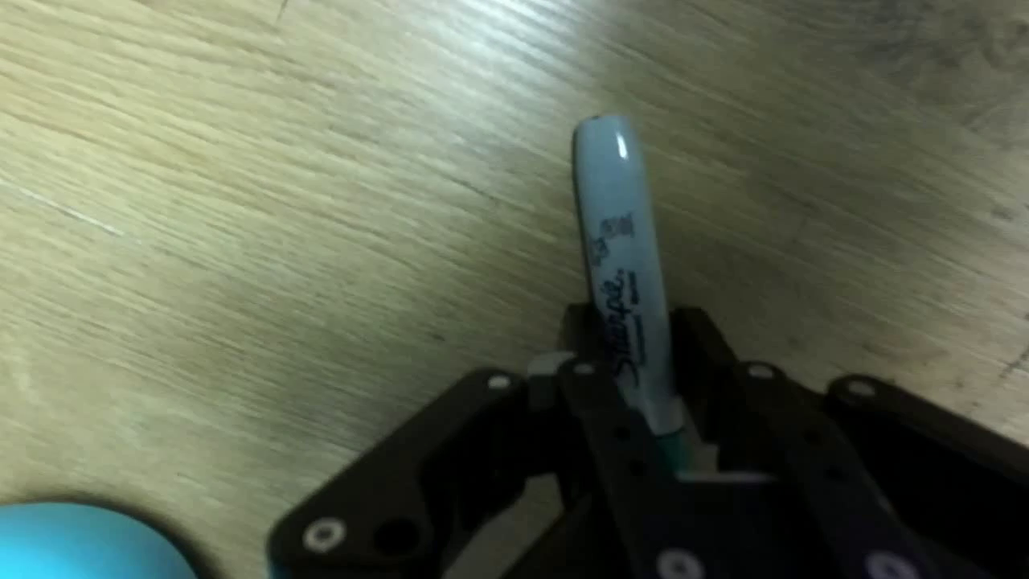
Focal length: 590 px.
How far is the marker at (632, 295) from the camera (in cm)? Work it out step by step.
Actual size ≈ 2.1 cm
Edge pixels: (590, 302), (664, 290)
Size in pixels = √((664 - 590)² + (302 - 290)²) = 75 px
Depth = focal length · actual size / size in pixels = 590 · 2.1 / 75 = 16.5 cm
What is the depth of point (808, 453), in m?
0.097
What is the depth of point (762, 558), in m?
0.081
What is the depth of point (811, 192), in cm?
17.2
